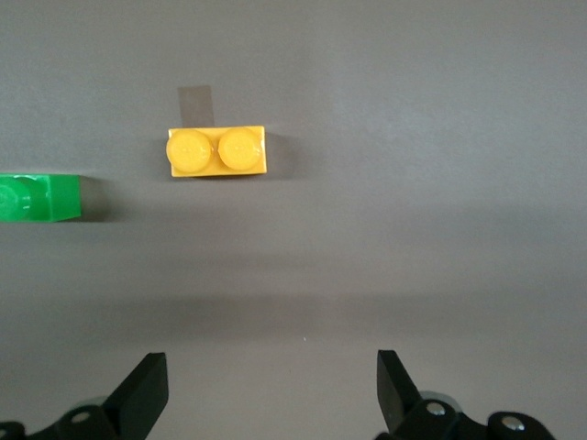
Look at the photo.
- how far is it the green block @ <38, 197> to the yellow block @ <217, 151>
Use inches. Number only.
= 4.5
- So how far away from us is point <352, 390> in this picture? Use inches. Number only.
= 11.8
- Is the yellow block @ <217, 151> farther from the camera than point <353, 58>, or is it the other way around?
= point <353, 58>
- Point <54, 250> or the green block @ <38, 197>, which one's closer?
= green block @ <38, 197>
